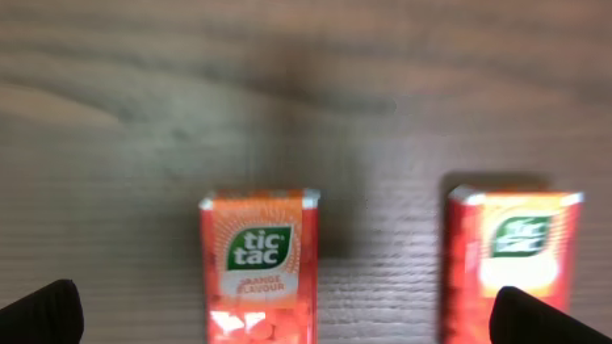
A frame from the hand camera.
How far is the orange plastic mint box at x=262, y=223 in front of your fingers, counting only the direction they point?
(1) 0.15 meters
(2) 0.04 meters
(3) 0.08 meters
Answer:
2
